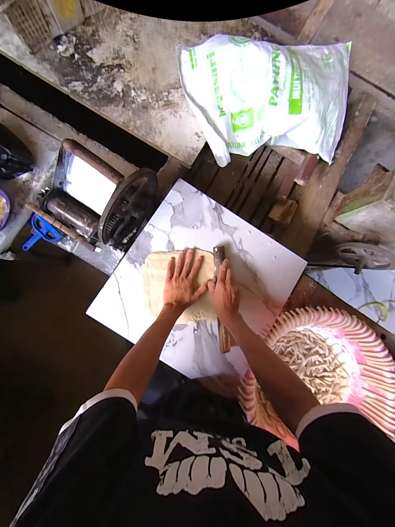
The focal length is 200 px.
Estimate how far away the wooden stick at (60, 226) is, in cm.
59.0
